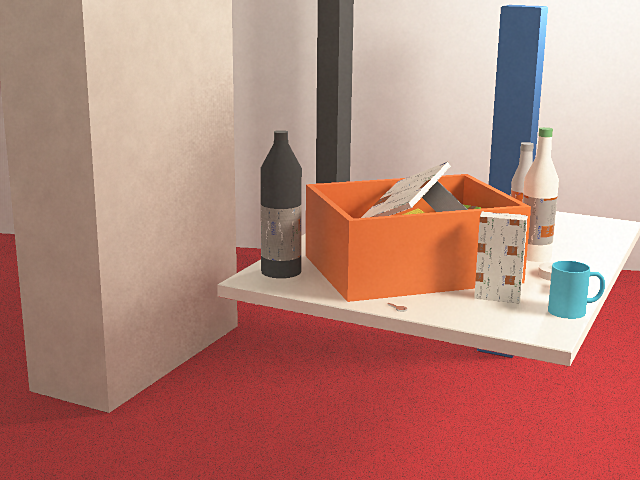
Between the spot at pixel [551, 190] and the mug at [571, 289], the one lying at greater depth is the spot at pixel [551, 190].
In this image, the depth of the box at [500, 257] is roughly 1.83 meters.
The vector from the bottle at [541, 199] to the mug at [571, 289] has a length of 0.35 meters.
